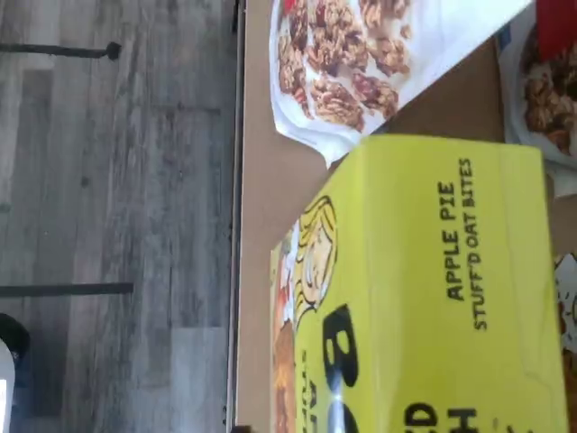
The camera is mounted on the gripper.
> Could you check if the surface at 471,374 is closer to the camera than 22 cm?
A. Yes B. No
A.
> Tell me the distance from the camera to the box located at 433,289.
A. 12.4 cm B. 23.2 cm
A.
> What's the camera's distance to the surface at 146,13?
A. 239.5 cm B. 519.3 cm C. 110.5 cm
C.
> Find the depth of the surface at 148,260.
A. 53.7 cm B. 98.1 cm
B.
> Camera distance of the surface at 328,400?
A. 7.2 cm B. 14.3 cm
B.
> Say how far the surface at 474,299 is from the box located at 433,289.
1.0 cm
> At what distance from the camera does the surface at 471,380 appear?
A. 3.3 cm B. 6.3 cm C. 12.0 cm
C.
